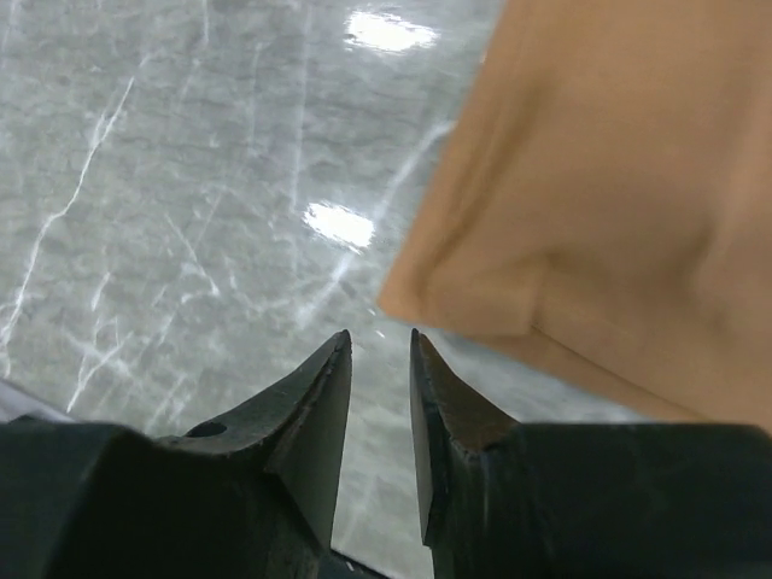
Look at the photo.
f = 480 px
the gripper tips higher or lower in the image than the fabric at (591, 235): lower
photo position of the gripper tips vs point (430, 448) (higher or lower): higher
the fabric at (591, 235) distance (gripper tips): 9 centimeters
